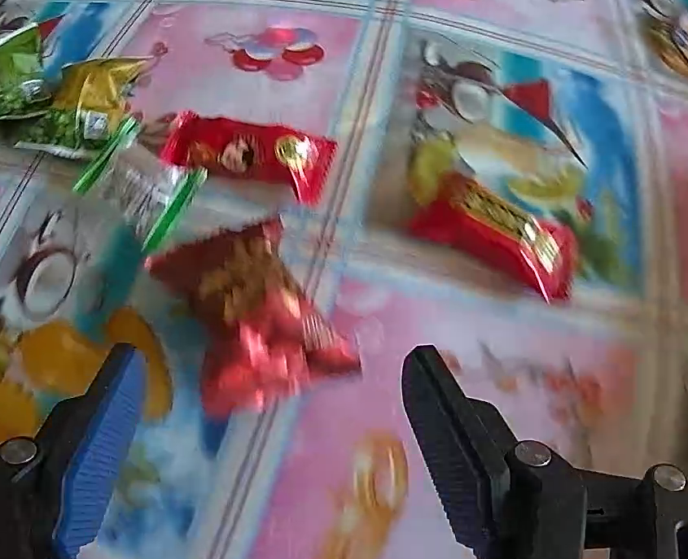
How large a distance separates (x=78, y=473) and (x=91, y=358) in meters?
0.118

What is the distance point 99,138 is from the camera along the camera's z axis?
0.652 feet

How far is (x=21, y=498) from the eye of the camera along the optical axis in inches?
2.41

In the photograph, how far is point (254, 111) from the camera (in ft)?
0.723

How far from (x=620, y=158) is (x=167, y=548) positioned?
25.6cm

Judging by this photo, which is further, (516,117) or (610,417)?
(516,117)

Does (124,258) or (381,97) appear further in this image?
(381,97)

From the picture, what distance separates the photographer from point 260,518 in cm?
15.6

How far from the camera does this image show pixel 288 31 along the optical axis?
241mm

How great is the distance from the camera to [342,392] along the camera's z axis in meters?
0.174

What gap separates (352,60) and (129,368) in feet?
0.628

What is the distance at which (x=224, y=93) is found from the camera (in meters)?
0.225

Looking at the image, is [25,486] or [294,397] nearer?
[25,486]

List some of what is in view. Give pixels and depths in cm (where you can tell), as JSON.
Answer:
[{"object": "red biscuit wrapper", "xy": [248, 153], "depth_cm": 19.1}, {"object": "crinkled red snack packet", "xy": [265, 312], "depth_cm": 15.4}, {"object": "clear green-edged packet", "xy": [151, 189]}, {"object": "green snack packets", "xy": [60, 102], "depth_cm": 19.4}]

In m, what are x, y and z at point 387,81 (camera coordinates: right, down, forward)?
(0.023, -0.094, 0.227)

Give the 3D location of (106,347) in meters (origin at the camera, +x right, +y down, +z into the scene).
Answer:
(-0.091, 0.028, 0.178)

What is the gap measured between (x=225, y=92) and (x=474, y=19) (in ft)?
0.480

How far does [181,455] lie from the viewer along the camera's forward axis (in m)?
0.163
